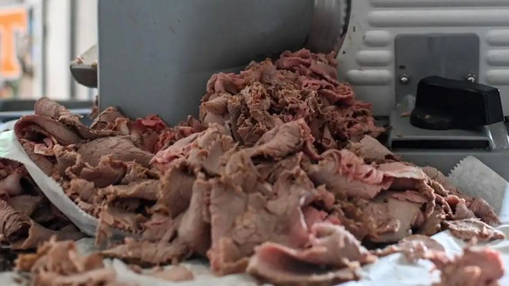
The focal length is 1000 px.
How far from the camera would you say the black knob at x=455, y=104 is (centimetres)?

88.8 cm

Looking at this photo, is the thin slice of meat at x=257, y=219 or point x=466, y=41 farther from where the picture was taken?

point x=466, y=41

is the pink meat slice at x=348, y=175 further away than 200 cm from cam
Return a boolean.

false

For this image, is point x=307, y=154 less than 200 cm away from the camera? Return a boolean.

true

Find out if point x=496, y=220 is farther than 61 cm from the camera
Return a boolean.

true

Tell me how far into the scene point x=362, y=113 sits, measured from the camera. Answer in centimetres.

91.4 cm

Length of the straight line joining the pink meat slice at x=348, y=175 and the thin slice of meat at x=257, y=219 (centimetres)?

9.6 cm

